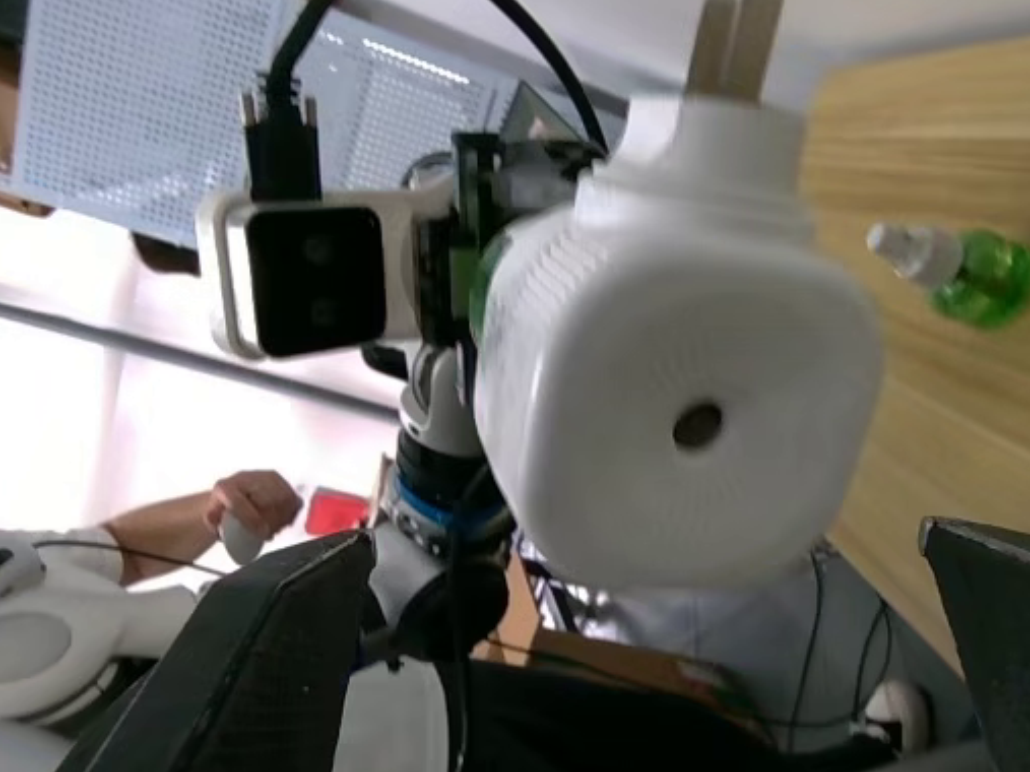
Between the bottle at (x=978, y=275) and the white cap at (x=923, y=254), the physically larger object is the bottle.
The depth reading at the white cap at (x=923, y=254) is 37cm.
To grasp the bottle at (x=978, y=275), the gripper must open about 4cm.
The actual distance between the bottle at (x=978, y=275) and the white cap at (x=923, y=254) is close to 3cm.
